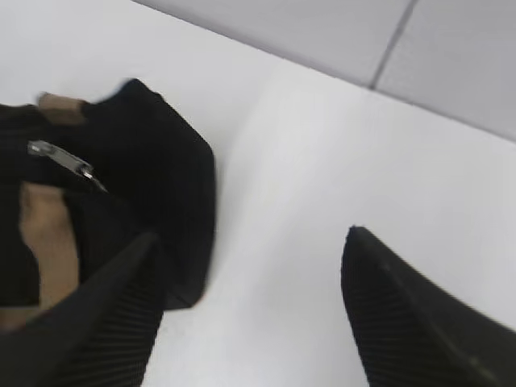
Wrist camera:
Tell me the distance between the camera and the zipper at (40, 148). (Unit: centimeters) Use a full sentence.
From the look of it, the zipper is 21.2 cm from the camera.
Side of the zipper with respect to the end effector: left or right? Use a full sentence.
Aligning the TCP with the zipper requires a shift to the left.
